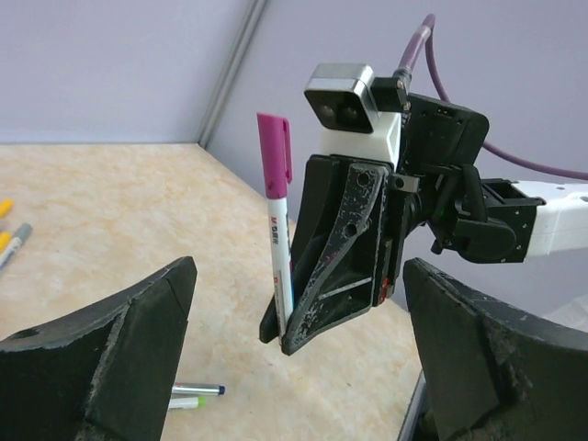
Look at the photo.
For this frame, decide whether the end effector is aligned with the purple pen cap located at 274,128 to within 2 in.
yep
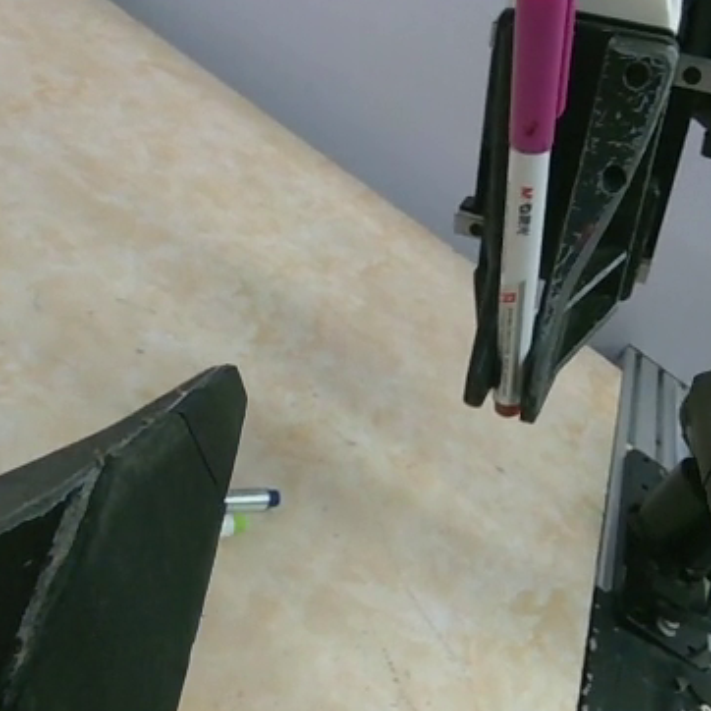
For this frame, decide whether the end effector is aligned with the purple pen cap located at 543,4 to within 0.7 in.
nope
